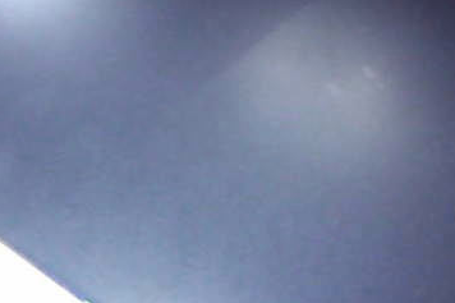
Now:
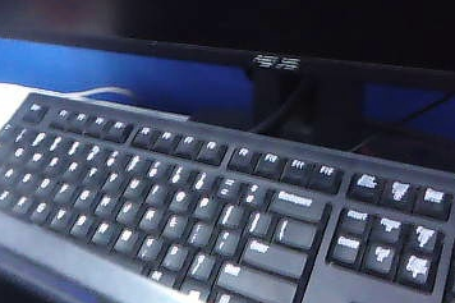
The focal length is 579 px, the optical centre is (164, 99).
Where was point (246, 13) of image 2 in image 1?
out of view
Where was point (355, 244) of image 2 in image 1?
out of view
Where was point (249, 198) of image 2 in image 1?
out of view
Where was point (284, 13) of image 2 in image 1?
out of view
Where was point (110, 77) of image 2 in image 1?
out of view
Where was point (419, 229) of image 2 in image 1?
out of view
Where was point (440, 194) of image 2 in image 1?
out of view
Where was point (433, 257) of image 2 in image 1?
out of view
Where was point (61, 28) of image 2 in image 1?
out of view
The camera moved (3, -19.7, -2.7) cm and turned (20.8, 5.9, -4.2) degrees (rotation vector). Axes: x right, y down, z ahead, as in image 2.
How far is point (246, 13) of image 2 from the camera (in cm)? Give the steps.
Match in image 1: out of view, so can't triangulate
Estimated depth ≈ 33.4 cm
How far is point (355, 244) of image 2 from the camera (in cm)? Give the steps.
Match in image 1: out of view, so can't triangulate
Estimated depth ≈ 34.1 cm
